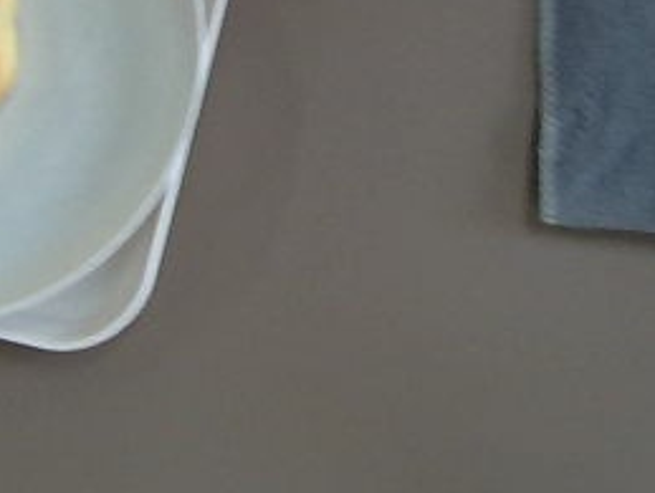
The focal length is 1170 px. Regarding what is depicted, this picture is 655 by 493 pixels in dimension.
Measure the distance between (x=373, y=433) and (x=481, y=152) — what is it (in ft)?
0.366

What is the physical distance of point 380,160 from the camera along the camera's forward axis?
44.1 centimetres

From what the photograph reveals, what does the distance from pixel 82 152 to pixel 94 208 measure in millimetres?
23

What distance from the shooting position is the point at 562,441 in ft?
1.399

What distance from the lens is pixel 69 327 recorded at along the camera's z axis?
44.5 centimetres

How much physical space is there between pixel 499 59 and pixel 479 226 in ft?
0.210

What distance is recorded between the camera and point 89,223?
17.39 inches

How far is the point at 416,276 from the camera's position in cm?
43.6

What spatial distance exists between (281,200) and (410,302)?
62 mm

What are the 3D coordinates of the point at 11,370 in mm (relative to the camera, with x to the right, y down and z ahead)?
(-121, 47, 450)

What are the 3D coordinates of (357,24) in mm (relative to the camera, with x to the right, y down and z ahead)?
(12, -86, 446)

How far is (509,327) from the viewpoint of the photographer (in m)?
0.432

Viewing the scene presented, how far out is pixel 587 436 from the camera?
0.426m

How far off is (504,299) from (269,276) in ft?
0.289

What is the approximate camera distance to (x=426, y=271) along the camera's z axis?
436 mm

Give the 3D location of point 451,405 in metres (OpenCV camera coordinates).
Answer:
(0.045, 0.058, 0.432)

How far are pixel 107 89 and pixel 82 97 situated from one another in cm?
1.1

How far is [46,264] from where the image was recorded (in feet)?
1.453
